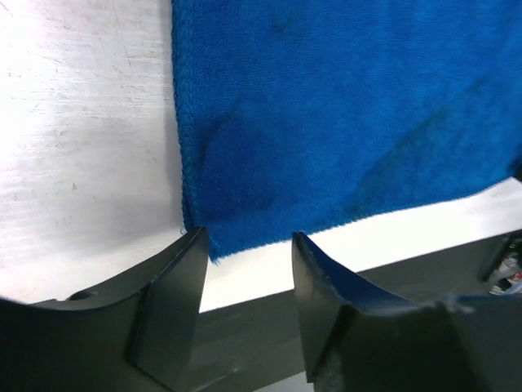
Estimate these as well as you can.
Still short of the blue towel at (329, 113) after the jaws advance 0.031 m straight ahead?
Answer:
yes
